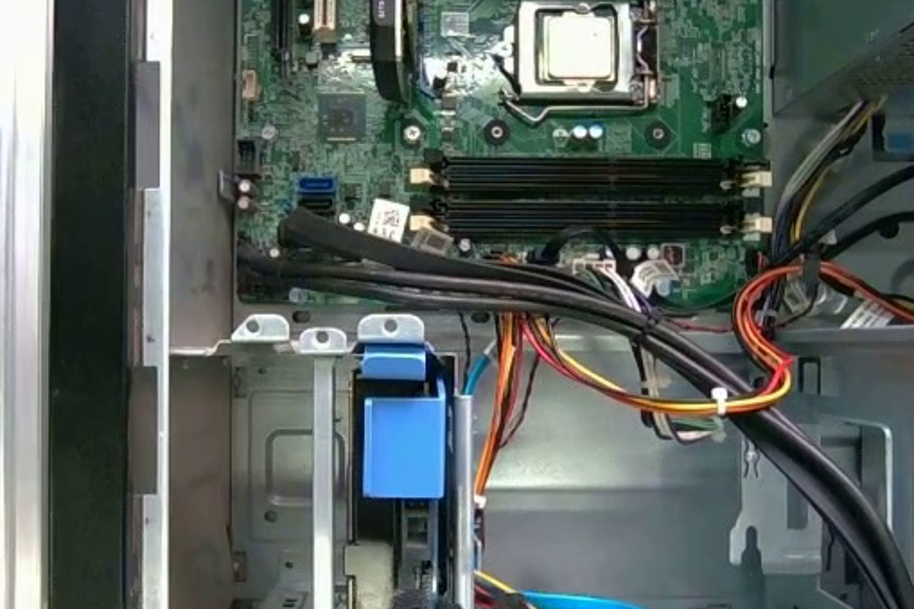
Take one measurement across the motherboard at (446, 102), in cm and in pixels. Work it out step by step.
Actual size ≈ 24.4 cm
Edges: (237, 102), (762, 102)
Apparent size = 762 − 237 = 525 px
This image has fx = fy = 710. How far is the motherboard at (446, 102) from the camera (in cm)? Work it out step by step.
Distance = focal length × actual size ÷ apparent size = 710 × 24.4 ÷ 525 = 33.0 cm
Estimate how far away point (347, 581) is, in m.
0.19
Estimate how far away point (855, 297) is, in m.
0.29
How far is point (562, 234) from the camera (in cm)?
29.9
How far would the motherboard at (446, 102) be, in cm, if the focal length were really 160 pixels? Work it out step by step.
Distance = focal length × actual size ÷ apparent size = 160 × 24.4 ÷ 525 = 7.4 cm
